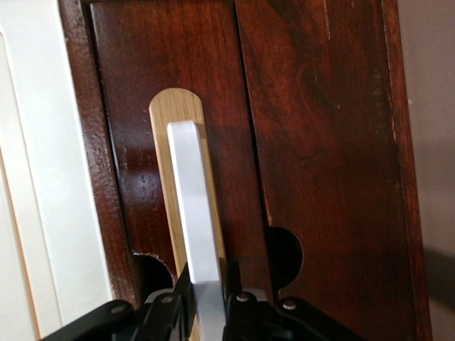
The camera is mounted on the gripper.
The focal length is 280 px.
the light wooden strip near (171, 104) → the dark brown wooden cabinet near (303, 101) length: 77 millimeters.
